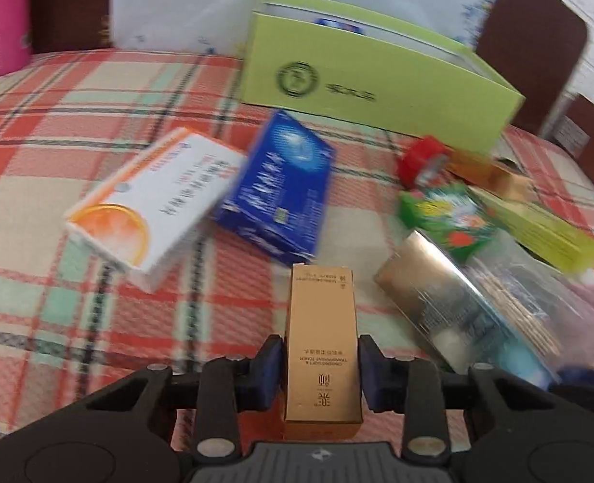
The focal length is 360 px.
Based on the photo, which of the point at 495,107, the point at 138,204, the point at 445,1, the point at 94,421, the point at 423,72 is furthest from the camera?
the point at 445,1

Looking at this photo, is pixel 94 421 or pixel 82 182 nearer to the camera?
pixel 94 421

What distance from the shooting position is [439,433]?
61 millimetres

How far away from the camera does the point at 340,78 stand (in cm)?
29.4

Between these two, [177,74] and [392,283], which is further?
[177,74]

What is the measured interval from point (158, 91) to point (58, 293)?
0.727ft

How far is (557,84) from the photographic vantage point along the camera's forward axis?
0.439 metres

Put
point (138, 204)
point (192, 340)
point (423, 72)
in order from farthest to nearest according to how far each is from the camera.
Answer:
1. point (423, 72)
2. point (138, 204)
3. point (192, 340)

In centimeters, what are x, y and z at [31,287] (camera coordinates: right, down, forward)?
(-14.4, 2.3, 15.3)

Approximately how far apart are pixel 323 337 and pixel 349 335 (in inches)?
0.42

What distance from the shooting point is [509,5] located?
1.161ft

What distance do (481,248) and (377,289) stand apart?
0.070 m

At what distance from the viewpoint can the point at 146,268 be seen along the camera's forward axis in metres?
0.161

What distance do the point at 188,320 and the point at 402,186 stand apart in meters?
0.198

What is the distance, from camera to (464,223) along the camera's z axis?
0.722 ft

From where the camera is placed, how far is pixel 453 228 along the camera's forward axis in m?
0.217

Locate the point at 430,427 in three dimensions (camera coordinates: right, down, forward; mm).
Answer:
(27, 38, 63)

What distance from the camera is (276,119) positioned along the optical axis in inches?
9.35

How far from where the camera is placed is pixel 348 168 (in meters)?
0.279

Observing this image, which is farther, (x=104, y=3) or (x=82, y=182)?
(x=104, y=3)

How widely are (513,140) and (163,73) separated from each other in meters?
0.463

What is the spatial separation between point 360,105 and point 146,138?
192 mm

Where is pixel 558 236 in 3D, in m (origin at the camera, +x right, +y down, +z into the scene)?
(0.187, -0.006, 0.208)
